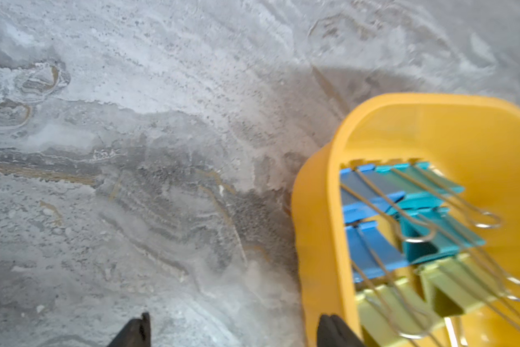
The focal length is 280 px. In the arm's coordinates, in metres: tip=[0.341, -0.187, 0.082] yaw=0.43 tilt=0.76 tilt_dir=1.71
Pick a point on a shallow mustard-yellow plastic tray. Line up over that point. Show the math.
Shallow mustard-yellow plastic tray: at (478, 136)
Spot straight below the gripper: (205, 290)
Error right in the image ~ 0.163 m
Error up in the image ~ 0.084 m
Image right, in the arm's axes = (cos(yaw), sin(yaw)) = (cos(0.43), sin(0.43)) = (0.909, 0.417)
Image up, in the arm's axes = (-sin(yaw), cos(yaw)) = (-0.417, 0.909)
Move = error right * image right + error up * image up = 0.163 * (0.909, 0.417) + 0.084 * (-0.417, 0.909) = (0.113, 0.144) m
New position = tip + move = (0.341, -0.187) + (0.113, 0.144) = (0.454, -0.043) m
Distance to move = sqrt(0.113**2 + 0.144**2) = 0.183 m
Lined up already (within 0.02 m)? 0.183 >= 0.02, so no
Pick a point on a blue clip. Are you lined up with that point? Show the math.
Blue clip: at (392, 258)
Spot straight below the gripper: (205, 290)
Error right in the image ~ 0.104 m
Error up in the image ~ 0.016 m
Image right, in the arm's axes = (cos(yaw), sin(yaw)) = (cos(0.43), sin(0.43)) = (0.909, 0.417)
Image up, in the arm's axes = (-sin(yaw), cos(yaw)) = (-0.417, 0.909)
Move = error right * image right + error up * image up = 0.104 * (0.909, 0.417) + 0.016 * (-0.417, 0.909) = (0.088, 0.058) m
New position = tip + move = (0.341, -0.187) + (0.088, 0.058) = (0.429, -0.129) m
Distance to move = sqrt(0.088**2 + 0.058**2) = 0.105 m
Lined up (within 0.02 m)? 0.105 >= 0.02, so no
